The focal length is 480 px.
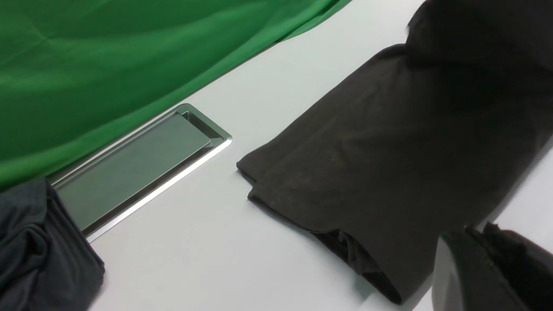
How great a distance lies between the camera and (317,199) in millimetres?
519

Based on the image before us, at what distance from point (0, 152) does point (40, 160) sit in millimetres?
45

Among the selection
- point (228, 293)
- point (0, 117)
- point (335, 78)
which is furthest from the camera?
point (335, 78)

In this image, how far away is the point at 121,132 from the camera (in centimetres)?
64.7

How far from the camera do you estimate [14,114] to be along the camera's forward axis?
0.550 m

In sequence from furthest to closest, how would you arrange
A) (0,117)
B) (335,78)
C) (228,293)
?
(335,78) → (0,117) → (228,293)

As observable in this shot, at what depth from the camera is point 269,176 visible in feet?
1.798

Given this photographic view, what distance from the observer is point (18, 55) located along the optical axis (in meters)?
0.526

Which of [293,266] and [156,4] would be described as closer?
[293,266]

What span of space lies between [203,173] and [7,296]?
0.231 meters

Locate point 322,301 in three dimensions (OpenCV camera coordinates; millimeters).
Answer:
(43, 134, 445)

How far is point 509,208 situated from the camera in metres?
0.475

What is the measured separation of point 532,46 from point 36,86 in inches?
21.03

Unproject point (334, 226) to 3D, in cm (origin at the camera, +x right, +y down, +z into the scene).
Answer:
(5.7, 7.1, 47.9)

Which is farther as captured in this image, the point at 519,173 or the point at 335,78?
the point at 335,78

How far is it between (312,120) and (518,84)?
9.41 inches

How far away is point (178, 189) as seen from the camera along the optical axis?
0.569 meters

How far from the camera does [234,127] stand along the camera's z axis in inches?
24.63

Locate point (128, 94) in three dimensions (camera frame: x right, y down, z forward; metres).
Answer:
(-0.191, -0.079, 0.631)

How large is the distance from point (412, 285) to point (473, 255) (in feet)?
1.137

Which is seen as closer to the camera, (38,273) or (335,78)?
(38,273)

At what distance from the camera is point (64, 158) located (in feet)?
2.009

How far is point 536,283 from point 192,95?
2.066 ft
